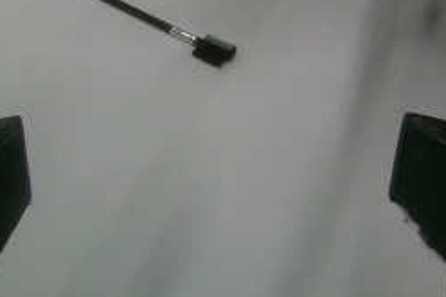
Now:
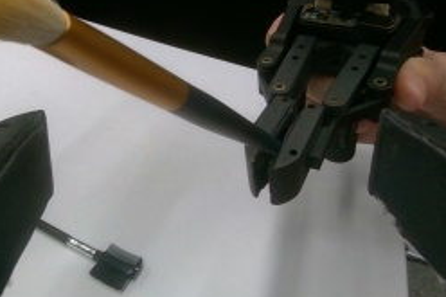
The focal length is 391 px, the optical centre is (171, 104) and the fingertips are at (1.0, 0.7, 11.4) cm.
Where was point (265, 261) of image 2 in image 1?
[349, 60]
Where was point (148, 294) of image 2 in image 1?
[242, 75]
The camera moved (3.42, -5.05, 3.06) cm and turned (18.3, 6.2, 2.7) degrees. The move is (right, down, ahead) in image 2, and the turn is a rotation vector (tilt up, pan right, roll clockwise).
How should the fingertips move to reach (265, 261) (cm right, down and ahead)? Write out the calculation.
Match in image 1: (349, 60)
Lens distortion: small
With the camera's turn undone = (349, 60) rotated by (-18.3, -6.2, -2.7) degrees = (302, 178)
Parallax in y = 178 - 261 = -83 px
Pixels from centre = 178 - 104 = 74 px
Depth = (focal length · move down - pixels from centre · move ahead) / parallax = (391 · (-5.05) - 74 · 3.06) / (-83) = (-1974.55 - 226.44) / (-83) = -2200.99 / (-83) = 26.5 cm
Right of the camera = (x - centre x) · depth / focal length = (265 - 171) · 26.5 / 391 = 6.4 cm
Down from the camera = (y - centre y) · depth / focal length = (261 - 104) · 26.5 / 391 = 10.6 cm
Offset = (right, down, depth) - fingertips = (6.4, 10.6, 26.5) - (1.0, 0.7, 11.4) = (5.4, 9.9, 15.1) cm
Is that point where the fingertips would close? no
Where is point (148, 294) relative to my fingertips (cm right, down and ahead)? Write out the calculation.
Match in image 1: (242, 75)
Lens distortion: small
With the camera's turn undone = (242, 75) rotated by (-18.3, -6.2, -2.7) degrees = (201, 199)
Parallax in y = 199 - 294 = -95 px
Pixels from centre = 199 - 104 = 95 px
Depth = (focal length · move down - pixels from centre · move ahead) / parallax = (391 · (-5.05) - 95 · 3.06) / (-95) = (-1974.55 - 290.7) / (-95) = -2265.25 / (-95) = 23.8 cm
Right of the camera = (x - centre x) · depth / focal length = (148 - 171) · 23.8 / 391 = -1.4 cm
Down from the camera = (y - centre y) · depth / focal length = (294 - 104) · 23.8 / 391 = 11.6 cm
Offset = (right, down, depth) - fingertips = (-1.4, 11.6, 23.8) - (1.0, 0.7, 11.4) = (-2.4, 10.9, 12.4) cm
Is that point where the fingertips would close? no
